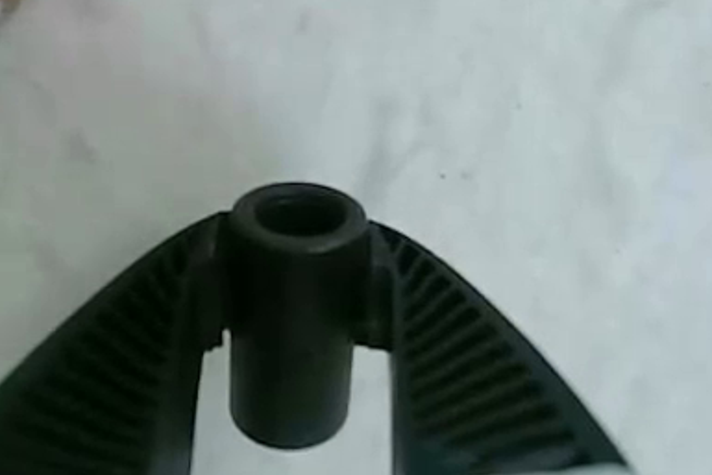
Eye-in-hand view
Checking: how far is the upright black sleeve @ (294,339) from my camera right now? Approximately 0.123 metres.
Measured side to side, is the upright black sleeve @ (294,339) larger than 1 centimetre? yes
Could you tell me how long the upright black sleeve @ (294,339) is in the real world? around 0.042 metres
